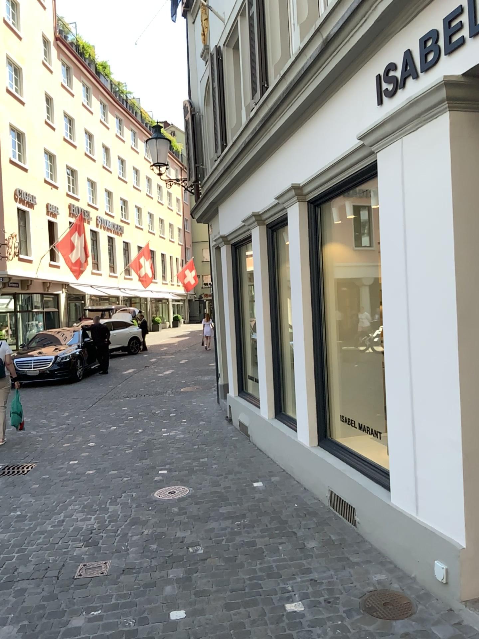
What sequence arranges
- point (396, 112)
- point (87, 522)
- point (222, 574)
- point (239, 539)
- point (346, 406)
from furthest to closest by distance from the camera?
1. point (346, 406)
2. point (87, 522)
3. point (239, 539)
4. point (222, 574)
5. point (396, 112)

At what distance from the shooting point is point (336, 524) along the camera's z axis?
12.9ft

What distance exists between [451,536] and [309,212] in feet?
9.58

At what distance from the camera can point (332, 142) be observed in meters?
3.93

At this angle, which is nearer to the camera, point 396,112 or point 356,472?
point 396,112

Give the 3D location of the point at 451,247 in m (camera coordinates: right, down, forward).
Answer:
(1.05, -0.35, 2.66)

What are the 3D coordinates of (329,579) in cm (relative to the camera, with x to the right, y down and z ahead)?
(52, 154, 315)

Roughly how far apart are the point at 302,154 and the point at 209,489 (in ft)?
10.1

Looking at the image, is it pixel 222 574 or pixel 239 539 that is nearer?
pixel 222 574

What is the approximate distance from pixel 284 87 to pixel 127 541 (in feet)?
12.3

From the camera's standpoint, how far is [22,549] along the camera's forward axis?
3.91m

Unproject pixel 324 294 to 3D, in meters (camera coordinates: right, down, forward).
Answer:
(0.75, -0.21, 4.80)

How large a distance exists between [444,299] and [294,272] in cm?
222

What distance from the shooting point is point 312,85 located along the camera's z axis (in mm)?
3816

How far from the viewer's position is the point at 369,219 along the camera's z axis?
15.6 ft

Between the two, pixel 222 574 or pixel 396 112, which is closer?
pixel 396 112

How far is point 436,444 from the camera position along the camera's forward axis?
9.36 feet

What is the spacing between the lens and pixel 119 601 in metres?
3.08

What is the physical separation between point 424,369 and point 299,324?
1.97 m

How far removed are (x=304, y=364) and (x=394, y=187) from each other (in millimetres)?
2136

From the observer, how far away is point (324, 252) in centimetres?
480

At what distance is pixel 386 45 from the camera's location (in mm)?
3137

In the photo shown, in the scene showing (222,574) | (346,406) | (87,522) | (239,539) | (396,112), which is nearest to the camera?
(396,112)
